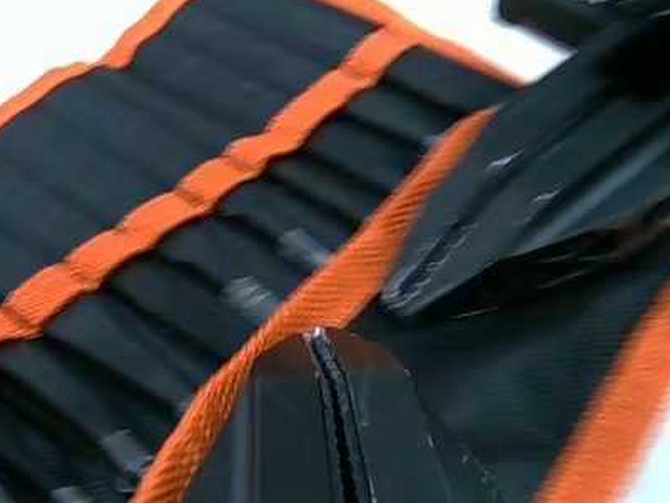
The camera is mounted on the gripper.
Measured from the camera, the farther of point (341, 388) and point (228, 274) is point (228, 274).
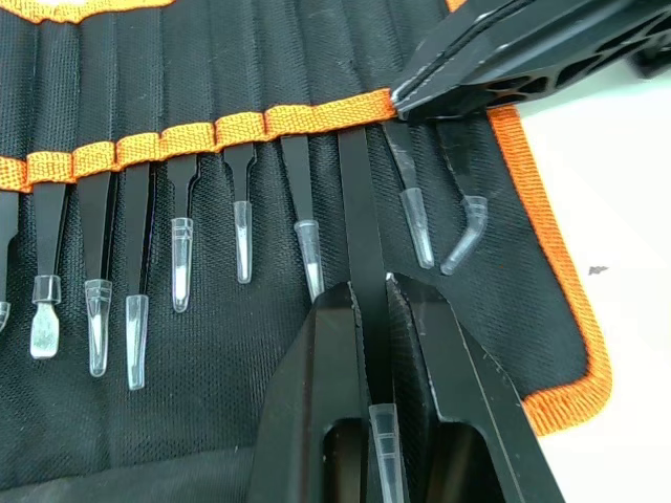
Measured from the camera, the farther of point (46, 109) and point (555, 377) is point (46, 109).
